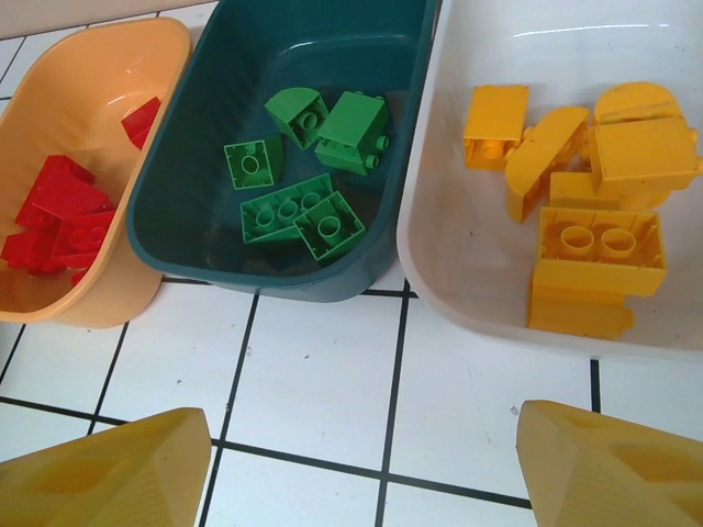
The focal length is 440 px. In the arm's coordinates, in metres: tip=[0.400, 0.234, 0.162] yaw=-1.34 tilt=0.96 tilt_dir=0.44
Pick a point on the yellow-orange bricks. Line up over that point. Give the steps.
Yellow-orange bricks: pixel (599, 247)
Going straight down, the gripper lands at: (440, 460)
Gap right in the picture ≈ 0.083 m
Gap up in the picture ≈ 0.080 m
Picture right, in the arm's axes = (cos(yaw), sin(yaw)) = (cos(-1.34), sin(-1.34)) = (0.229, -0.973)
Picture up, in the arm's axes = (-sin(yaw), cos(yaw)) = (0.973, 0.229)
Move = gap right × picture right + gap up × picture up = 0.083 × (0.229, -0.973) + 0.080 × (0.973, 0.229) = (0.097, -0.062) m
Target = tip + move = (0.400, 0.234) + (0.097, -0.062) = (0.497, 0.172) m
Distance to move = √(0.097² + (-0.062)²) = 0.115 m
Already lined up (within 0.02 m)? 0.115 ≥ 0.02, so no
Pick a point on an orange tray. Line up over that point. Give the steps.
Orange tray: pixel (109, 275)
Going straight down, the gripper lands at: (440, 460)
Gap right in the picture ≈ -0.179 m
Gap up in the picture ≈ 0.103 m
Picture right, in the arm's axes = (cos(yaw), sin(yaw)) = (cos(-1.34), sin(-1.34)) = (0.229, -0.973)
Picture up, in the arm's axes = (-sin(yaw), cos(yaw)) = (0.973, 0.229)
Move = gap right × picture right + gap up × picture up = -0.179 × (0.229, -0.973) + 0.103 × (0.973, 0.229) = (0.059, 0.198) m
Target = tip + move = (0.400, 0.234) + (0.059, 0.198) = (0.459, 0.432) m
Distance to move = √(0.059² + 0.198²) = 0.207 m
Already lined up (within 0.02 m)? 0.207 ≥ 0.02, so no
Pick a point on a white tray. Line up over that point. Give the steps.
White tray: pixel (472, 254)
Going straight down, the gripper lands at: (440, 460)
Gap right in the picture ≈ 0.031 m
Gap up in the picture ≈ 0.109 m
Picture right, in the arm's axes = (cos(yaw), sin(yaw)) = (cos(-1.34), sin(-1.34)) = (0.229, -0.973)
Picture up, in the arm's axes = (-sin(yaw), cos(yaw)) = (0.973, 0.229)
Move = gap right × picture right + gap up × picture up = 0.031 × (0.229, -0.973) + 0.109 × (0.973, 0.229) = (0.113, -0.005) m
Target = tip + move = (0.400, 0.234) + (0.113, -0.005) = (0.513, 0.229) m
Distance to move = √(0.113² + (-0.005)²) = 0.113 m
Already lined up (within 0.02 m)? 0.113 ≥ 0.02, so no
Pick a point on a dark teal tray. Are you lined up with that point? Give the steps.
Dark teal tray: pixel (330, 55)
Going straight down, the gripper lands at: (440, 460)
Gap right in the picture ≈ -0.054 m
Gap up in the picture ≈ 0.295 m
Picture right, in the arm's axes = (cos(yaw), sin(yaw)) = (cos(-1.34), sin(-1.34)) = (0.229, -0.973)
Picture up, in the arm's axes = (-sin(yaw), cos(yaw)) = (0.973, 0.229)
Move = gap right × picture right + gap up × picture up = -0.054 × (0.229, -0.973) + 0.295 × (0.973, 0.229) = (0.275, 0.120) m
Target = tip + move = (0.400, 0.234) + (0.275, 0.120) = (0.675, 0.354) m
Distance to move = √(0.275² + 0.120²) = 0.300 m
Lined up (within 0.02 m)? 0.300 ≥ 0.02, so no
